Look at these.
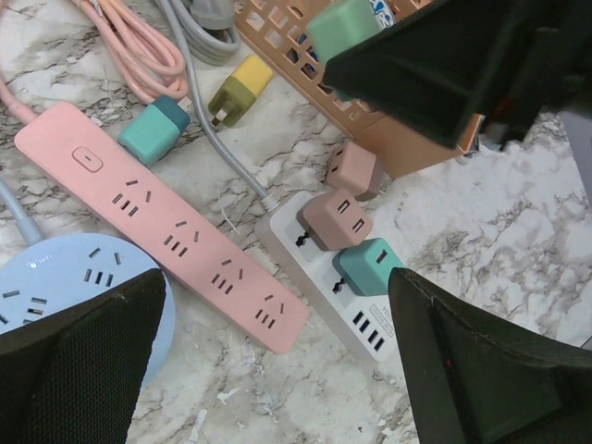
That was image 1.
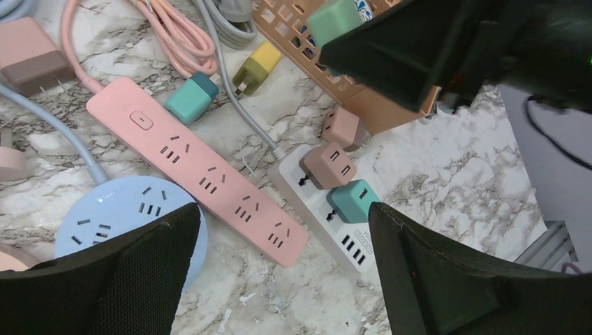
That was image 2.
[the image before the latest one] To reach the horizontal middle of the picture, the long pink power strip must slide right.
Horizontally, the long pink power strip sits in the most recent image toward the left.
